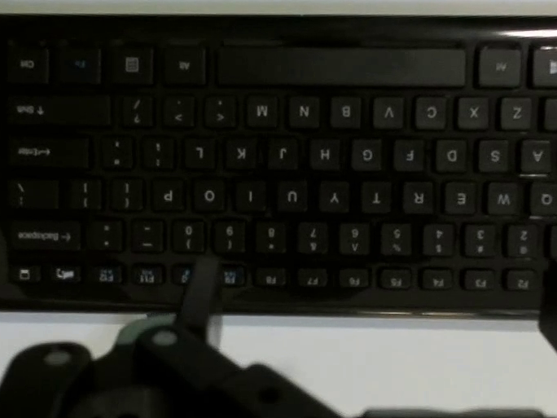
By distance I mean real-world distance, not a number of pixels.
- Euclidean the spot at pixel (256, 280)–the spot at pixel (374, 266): 5 cm
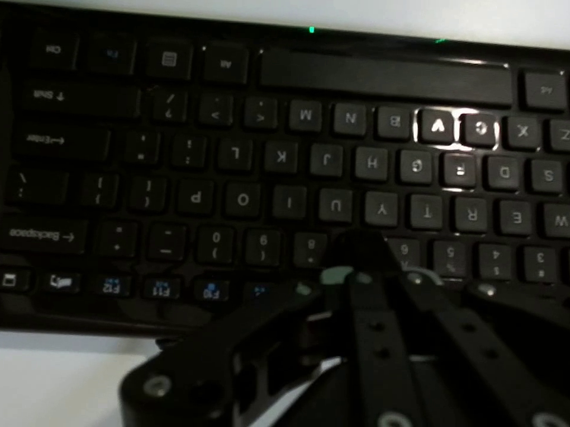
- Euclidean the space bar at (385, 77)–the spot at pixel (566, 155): 9 cm
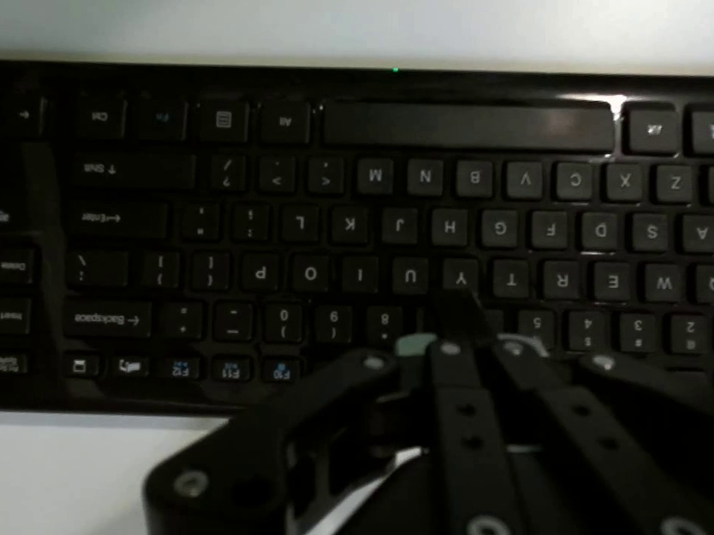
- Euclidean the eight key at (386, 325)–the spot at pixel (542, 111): 10 cm
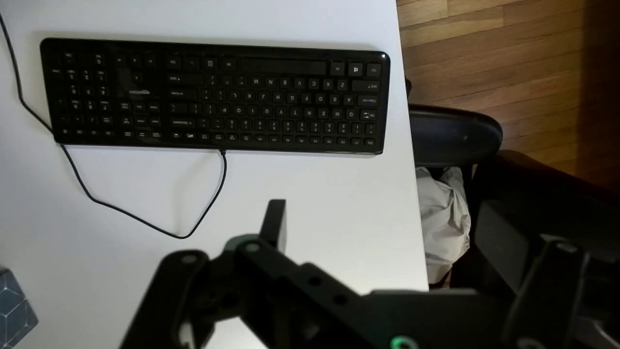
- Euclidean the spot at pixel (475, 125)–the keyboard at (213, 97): 41 cm
